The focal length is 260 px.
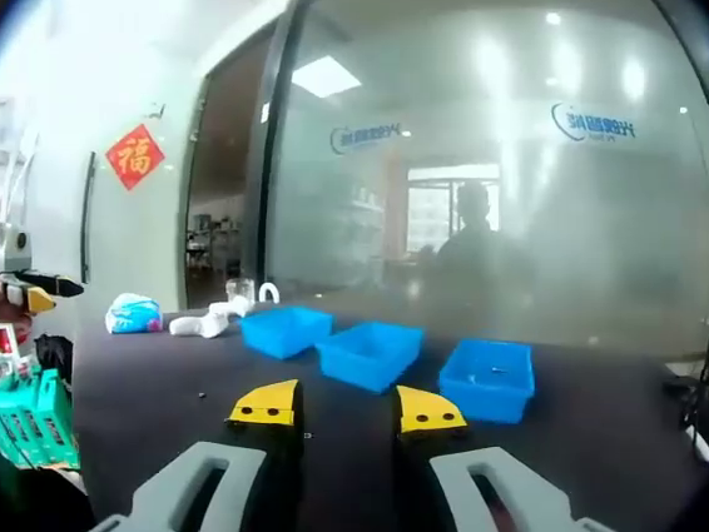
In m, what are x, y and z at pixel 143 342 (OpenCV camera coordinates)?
(-0.418, 0.154, 0.388)

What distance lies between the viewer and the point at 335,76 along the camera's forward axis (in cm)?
76.3

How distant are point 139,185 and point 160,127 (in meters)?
0.425

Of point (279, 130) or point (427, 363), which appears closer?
point (427, 363)

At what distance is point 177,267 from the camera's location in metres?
1.484

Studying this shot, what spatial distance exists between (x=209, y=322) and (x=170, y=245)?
4.355 feet

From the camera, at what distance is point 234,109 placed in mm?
1194

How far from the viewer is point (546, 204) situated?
0.463 m

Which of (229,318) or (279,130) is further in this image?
(279,130)

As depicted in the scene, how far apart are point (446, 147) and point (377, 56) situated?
0.422m

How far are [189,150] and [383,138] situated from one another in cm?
149.7

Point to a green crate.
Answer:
[14,423]

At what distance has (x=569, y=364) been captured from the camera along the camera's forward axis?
0.351m

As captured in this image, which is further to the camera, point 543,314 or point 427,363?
point 543,314

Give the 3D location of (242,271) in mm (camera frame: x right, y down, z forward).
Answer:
(-440, 21, 980)

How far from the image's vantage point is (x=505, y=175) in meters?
0.511

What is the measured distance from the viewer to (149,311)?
0.447 metres

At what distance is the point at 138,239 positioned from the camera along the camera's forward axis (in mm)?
1256
